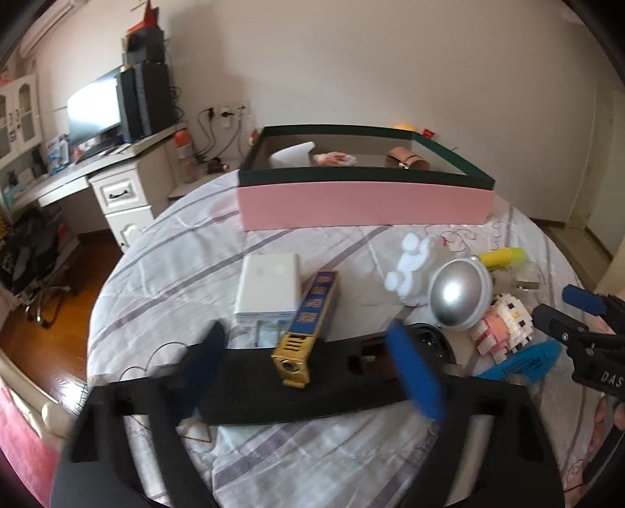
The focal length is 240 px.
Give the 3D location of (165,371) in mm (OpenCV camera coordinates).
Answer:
(-48, 39, 64)

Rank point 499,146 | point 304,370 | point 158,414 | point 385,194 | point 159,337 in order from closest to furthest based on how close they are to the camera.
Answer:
point 158,414
point 304,370
point 159,337
point 385,194
point 499,146

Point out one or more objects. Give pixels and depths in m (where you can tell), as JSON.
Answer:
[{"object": "blue-and-gold box", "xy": [310, 328], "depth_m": 0.116}, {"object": "silver dome", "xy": [458, 297], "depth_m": 0.115}, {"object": "white box", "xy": [266, 287], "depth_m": 0.143}, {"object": "monitor", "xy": [94, 113]}, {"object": "white toy", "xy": [410, 262], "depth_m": 0.140}]

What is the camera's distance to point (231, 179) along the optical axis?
1.067ft

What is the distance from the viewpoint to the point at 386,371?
0.11m

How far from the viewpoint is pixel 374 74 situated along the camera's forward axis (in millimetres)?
967

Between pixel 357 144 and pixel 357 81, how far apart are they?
956mm

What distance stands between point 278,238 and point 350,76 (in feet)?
4.02

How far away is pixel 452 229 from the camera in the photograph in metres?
0.22

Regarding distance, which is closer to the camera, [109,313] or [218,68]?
[109,313]

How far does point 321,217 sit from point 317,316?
0.12 metres

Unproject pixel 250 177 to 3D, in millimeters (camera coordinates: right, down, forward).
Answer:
(-48, -68, 196)

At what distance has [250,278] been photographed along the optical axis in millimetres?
148

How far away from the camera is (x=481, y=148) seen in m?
1.20

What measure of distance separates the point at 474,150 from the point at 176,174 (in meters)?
1.81

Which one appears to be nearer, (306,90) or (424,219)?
(424,219)

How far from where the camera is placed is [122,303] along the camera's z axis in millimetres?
149

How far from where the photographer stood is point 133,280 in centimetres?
16.8
